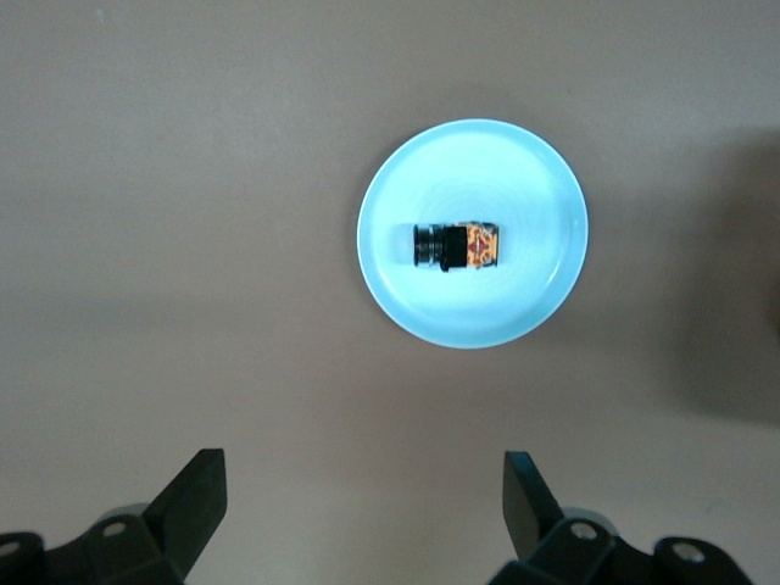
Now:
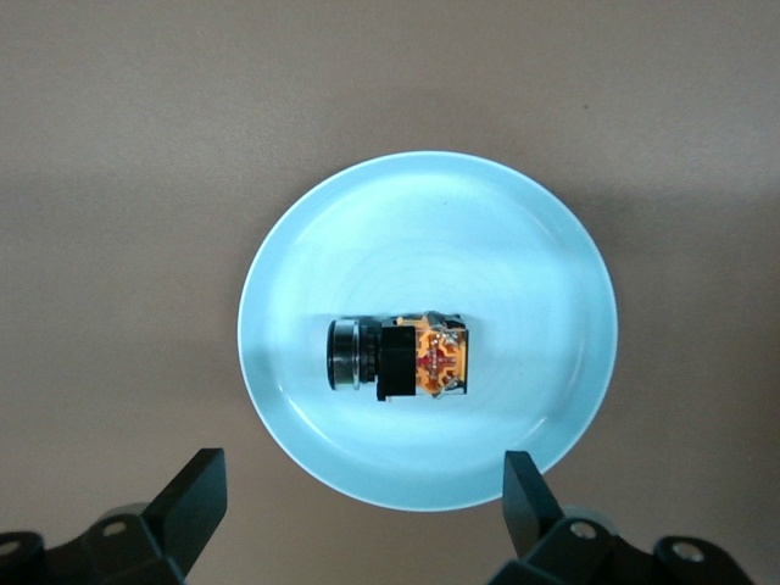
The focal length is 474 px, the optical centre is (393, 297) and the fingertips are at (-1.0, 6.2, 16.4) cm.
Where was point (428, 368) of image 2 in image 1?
[474, 251]
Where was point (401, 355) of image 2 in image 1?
[458, 242]
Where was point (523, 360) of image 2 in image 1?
[531, 251]
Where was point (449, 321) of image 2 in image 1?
[486, 223]
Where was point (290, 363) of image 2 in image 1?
[386, 255]
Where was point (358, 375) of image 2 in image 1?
[433, 256]
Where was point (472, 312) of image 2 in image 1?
[499, 221]
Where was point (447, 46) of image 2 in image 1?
[484, 55]
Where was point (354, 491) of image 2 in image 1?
[426, 334]
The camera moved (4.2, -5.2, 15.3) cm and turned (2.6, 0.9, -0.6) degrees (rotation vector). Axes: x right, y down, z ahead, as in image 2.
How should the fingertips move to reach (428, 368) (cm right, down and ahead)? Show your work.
In image 1: (474, 251)
Lens distortion: small
Corrected for the turn = (474, 251) rotated by (-2.6, -0.9, 0.6) degrees = (466, 274)
Shift in y = 274 - 368 = -94 px
Pixels from centre = 274 - 297 = -23 px
Depth = (focal length × move down - pixels from centre × move ahead) / shift = (474 × (-5.2) - (-23) × 15.3) / (-94) = (-2464.8 - (-351.9)) / (-94) = -2112.9 / (-94) = 22.5 cm
Right of the camera = (x - centre x) × depth / focal length = (428 - 393) × 22.5 / 474 = 1.7 cm
Down from the camera = (y - centre y) × depth / focal length = (368 - 297) × 22.5 / 474 = 3.4 cm
Offset = (right, down, depth) - fingertips = (1.7, 3.4, 22.5) - (-1.0, 6.2, 16.4) = (2.7, -2.8, 6.1) cm
Between the fingers? no
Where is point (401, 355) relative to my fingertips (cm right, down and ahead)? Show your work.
In image 1: (458, 242)
Lens distortion: small
Corrected for the turn = (458, 242) rotated by (-2.6, -0.9, 0.6) degrees = (451, 264)
Shift in y = 264 - 355 = -91 px
Pixels from centre = 264 - 297 = -33 px
Depth = (focal length × move down - pixels from centre × move ahead) / shift = (474 × (-5.2) - (-33) × 15.3) / (-91) = (-2464.8 - (-504.9)) / (-91) = -1959.9 / (-91) = 21.5 cm
Right of the camera = (x - centre x) × depth / focal length = (401 - 393) × 21.5 / 474 = 0.4 cm
Down from the camera = (y - centre y) × depth / focal length = (355 - 297) × 21.5 / 474 = 2.6 cm
Offset = (right, down, depth) - fingertips = (0.4, 2.6, 21.5) - (-1.0, 6.2, 16.4) = (1.4, -3.6, 5.1) cm
Between the fingers? no
